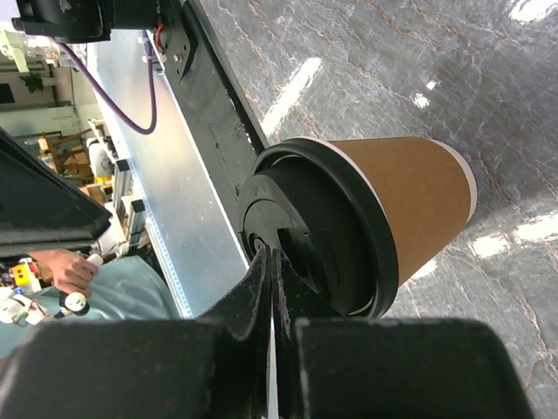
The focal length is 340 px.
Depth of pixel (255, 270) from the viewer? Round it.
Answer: Roughly 12 centimetres
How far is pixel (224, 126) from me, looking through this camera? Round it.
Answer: Roughly 38 centimetres
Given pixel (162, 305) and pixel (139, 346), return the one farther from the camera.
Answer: Pixel (162, 305)
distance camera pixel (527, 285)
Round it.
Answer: Roughly 17 centimetres
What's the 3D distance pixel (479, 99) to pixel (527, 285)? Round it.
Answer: Roughly 10 centimetres
